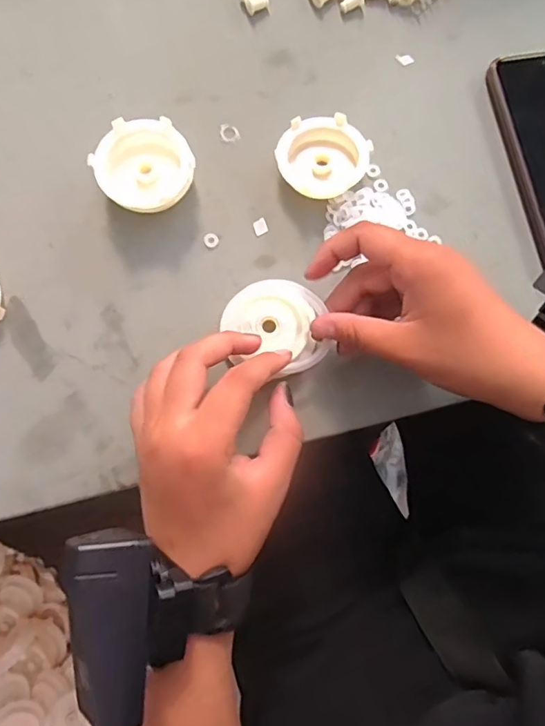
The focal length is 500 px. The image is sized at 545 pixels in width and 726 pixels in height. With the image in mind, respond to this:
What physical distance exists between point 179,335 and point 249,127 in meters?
0.154

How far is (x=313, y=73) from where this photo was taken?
0.346m

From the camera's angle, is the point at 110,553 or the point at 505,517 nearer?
the point at 110,553

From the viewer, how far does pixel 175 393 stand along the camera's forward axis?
0.249 meters

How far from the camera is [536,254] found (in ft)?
1.084

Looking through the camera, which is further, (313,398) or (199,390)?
(313,398)

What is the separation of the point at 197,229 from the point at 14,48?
19.6cm

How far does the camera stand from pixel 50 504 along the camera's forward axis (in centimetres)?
30.6

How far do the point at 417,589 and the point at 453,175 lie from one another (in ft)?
0.916

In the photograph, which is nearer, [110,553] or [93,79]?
[110,553]

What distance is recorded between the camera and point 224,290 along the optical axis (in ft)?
1.056

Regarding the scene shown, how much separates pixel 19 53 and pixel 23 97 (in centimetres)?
3.7

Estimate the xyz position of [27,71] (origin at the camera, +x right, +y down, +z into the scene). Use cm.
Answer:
(-17.6, -20.9, 34.0)

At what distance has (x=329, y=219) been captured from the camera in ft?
1.073

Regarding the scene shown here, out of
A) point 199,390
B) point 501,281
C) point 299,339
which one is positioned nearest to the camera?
point 199,390

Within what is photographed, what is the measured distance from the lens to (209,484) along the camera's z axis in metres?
0.231

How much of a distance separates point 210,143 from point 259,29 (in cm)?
10.2

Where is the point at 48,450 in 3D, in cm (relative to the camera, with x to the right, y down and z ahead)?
(-13.5, 5.2, 30.8)

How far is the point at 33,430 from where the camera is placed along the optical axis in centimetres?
30.9

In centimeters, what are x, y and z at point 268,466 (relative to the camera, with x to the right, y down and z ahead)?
(-0.2, 4.9, 25.1)

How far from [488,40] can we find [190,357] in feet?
1.094

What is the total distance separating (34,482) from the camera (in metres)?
0.305

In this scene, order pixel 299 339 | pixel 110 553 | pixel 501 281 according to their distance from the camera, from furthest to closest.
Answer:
pixel 501 281 → pixel 299 339 → pixel 110 553
